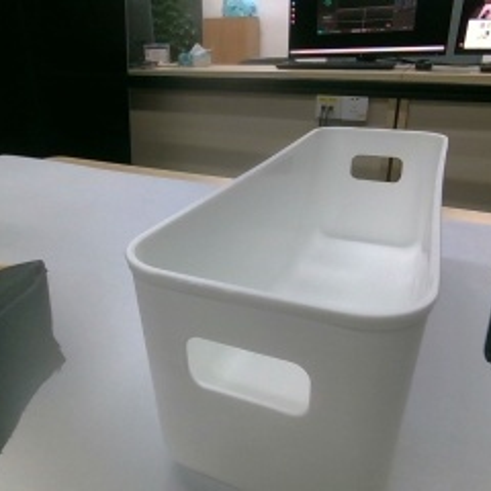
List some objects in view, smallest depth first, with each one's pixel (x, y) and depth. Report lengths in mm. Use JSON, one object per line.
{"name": "white plastic basket", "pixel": [283, 314], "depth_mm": 123}
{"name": "black keyboard", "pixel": [385, 64], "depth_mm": 1617}
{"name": "computer monitor", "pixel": [354, 29], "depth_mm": 1698}
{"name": "computer monitor", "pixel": [140, 29], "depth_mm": 2110}

